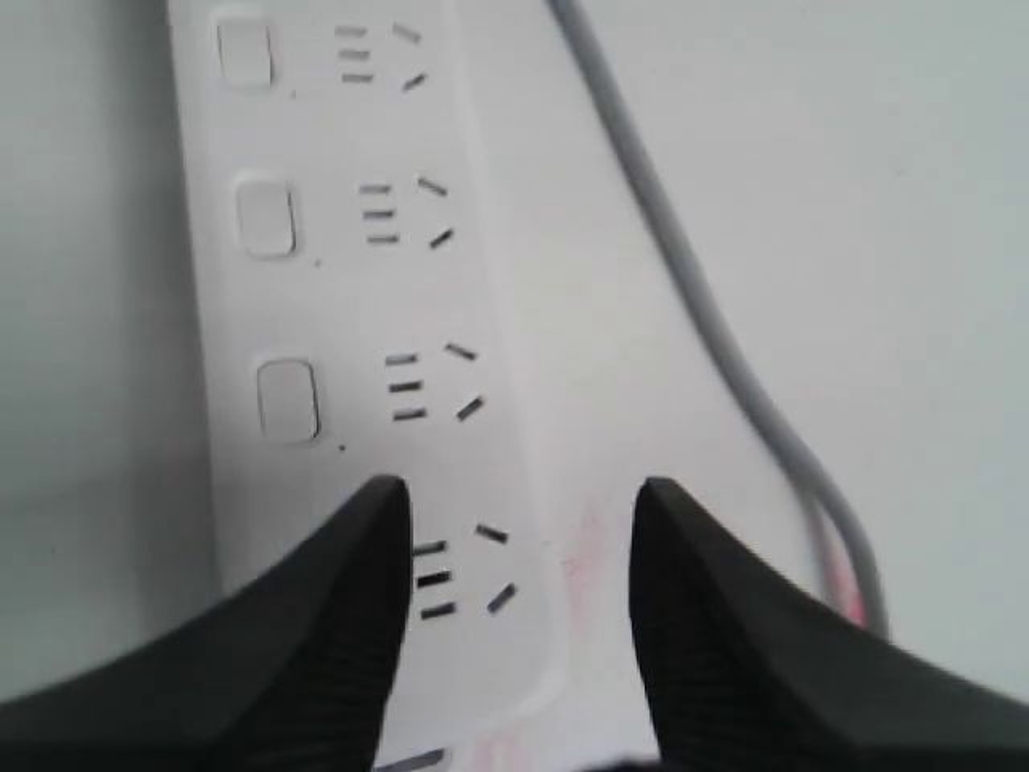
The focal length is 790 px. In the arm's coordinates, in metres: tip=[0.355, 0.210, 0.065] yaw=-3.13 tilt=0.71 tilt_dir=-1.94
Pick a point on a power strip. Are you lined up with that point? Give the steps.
Power strip: at (372, 290)
Where the gripper would land if lowered straight down: (432, 579)
Gap right in the image ≈ -0.017 m
Gap up in the image ≈ 0.065 m
Image right, in the arm's axes = (cos(yaw), sin(yaw)) = (cos(-3.13), sin(-3.13)) = (-1.000, -0.012)
Image up, in the arm's axes = (-sin(yaw), cos(yaw)) = (0.012, -1.000)
Move = gap right × image right + gap up × image up = -0.017 × (-1.000, -0.012) + 0.065 × (0.012, -1.000) = (0.018, -0.065) m
Target = tip + move = (0.355, 0.210) + (0.018, -0.065) = (0.373, 0.145) m
Length of the move = √(0.018² + (-0.065)²) = 0.067 m
Lined up (within 0.02 m)? 0.067 ≥ 0.02, so no
